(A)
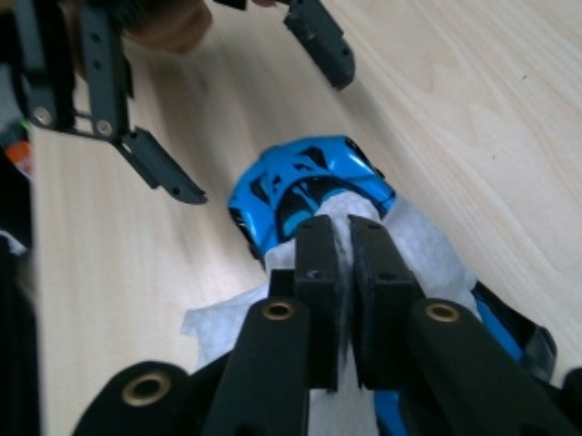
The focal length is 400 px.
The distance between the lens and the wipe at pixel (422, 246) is 100mm.
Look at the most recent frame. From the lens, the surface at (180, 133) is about 240mm away.
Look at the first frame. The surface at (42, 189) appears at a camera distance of 241mm.
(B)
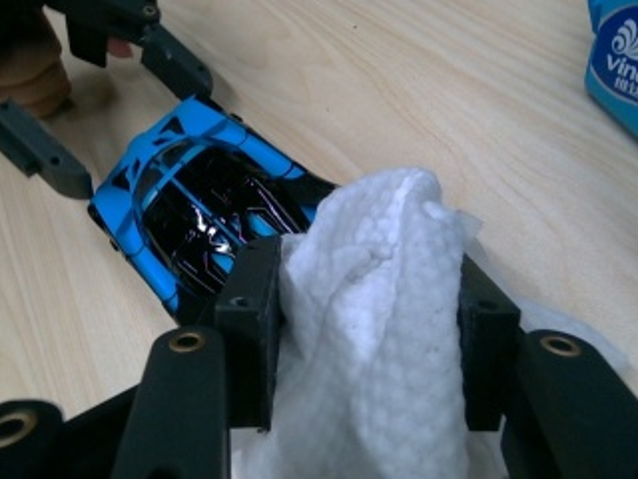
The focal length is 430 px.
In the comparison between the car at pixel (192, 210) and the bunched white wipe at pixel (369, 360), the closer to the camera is the bunched white wipe.
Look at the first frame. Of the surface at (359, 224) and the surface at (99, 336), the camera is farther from the surface at (99, 336).
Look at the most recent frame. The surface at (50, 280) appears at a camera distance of 185mm.
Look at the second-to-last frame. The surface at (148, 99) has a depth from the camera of 260mm.
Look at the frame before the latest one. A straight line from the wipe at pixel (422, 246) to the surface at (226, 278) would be 113mm long.
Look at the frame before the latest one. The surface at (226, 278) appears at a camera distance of 190mm.
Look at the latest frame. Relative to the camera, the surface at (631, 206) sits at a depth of 131mm.
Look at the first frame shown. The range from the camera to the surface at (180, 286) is 193mm.
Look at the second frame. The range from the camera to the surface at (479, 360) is 73mm.
